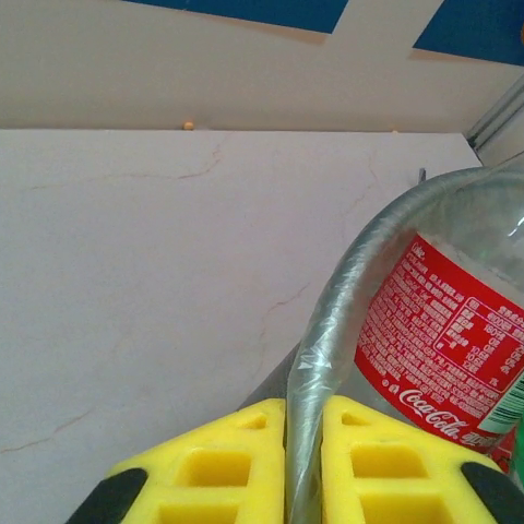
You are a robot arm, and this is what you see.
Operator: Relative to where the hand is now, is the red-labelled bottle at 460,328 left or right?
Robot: right
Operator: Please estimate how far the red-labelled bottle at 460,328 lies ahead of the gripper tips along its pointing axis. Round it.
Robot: 0.04 metres
